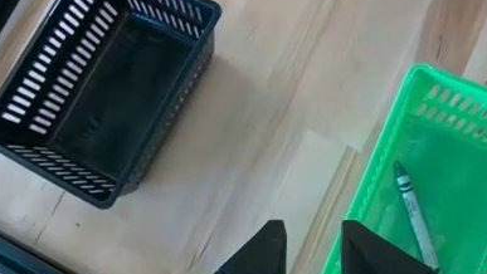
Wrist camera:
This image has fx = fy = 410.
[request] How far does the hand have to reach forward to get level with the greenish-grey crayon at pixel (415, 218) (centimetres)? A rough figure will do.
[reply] 16 centimetres
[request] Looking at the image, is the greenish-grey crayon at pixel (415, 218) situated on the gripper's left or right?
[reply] right
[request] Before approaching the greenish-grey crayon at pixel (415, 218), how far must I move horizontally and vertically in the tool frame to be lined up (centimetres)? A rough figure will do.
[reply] 8 centimetres right, then 7 centimetres down
